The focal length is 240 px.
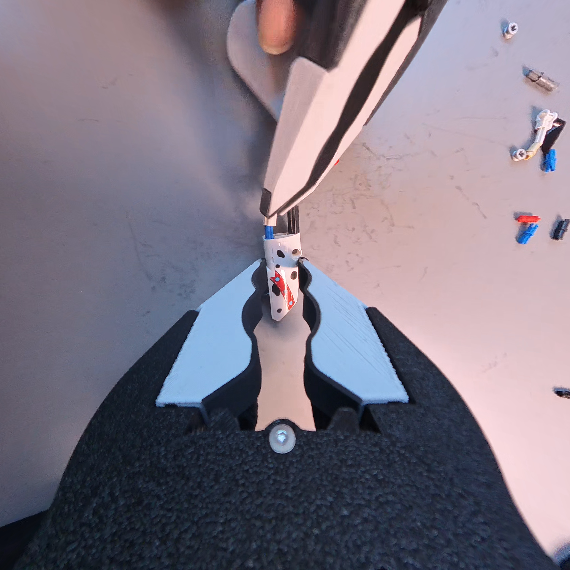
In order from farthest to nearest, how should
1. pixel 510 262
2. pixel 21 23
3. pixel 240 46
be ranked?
1. pixel 510 262
2. pixel 21 23
3. pixel 240 46

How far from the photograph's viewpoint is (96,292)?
14.5 cm

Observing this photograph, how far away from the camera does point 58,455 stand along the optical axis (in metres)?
0.147

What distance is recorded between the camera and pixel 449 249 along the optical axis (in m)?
0.173

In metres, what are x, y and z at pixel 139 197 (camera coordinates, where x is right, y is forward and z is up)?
(-0.088, 0.145, 0.053)

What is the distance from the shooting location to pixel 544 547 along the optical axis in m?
0.199

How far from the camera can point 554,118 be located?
0.554ft

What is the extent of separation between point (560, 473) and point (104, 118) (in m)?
0.422

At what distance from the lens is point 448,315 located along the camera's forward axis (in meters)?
0.176

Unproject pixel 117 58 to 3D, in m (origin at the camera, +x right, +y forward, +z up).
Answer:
(-0.097, 0.138, 0.131)

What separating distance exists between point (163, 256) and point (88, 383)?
0.091 meters

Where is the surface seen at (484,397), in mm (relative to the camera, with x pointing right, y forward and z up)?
(153, 184, -86)

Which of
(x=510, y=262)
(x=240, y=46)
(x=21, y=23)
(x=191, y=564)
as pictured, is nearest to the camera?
(x=191, y=564)

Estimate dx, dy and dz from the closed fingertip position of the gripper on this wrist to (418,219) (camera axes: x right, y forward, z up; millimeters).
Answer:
(94, 16, 32)

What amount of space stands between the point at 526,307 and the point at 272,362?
0.653 feet

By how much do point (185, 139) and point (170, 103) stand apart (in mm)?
22

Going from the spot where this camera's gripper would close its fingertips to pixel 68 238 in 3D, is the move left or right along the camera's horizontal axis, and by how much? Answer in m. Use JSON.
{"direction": "left", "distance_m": 0.127}

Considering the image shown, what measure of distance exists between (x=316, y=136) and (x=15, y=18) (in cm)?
18.3

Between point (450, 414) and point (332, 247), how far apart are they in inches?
4.64

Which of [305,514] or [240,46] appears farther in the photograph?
[240,46]

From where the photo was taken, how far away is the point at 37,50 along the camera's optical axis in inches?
5.21

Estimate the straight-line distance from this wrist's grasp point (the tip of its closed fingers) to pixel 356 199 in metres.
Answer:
0.066

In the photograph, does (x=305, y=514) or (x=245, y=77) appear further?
(x=245, y=77)

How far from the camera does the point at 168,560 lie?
0.037m

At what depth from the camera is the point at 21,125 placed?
13.4 cm

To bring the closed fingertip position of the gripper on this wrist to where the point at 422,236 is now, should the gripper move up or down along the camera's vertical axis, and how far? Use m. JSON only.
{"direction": "up", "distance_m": 0.020}

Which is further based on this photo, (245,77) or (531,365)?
(531,365)
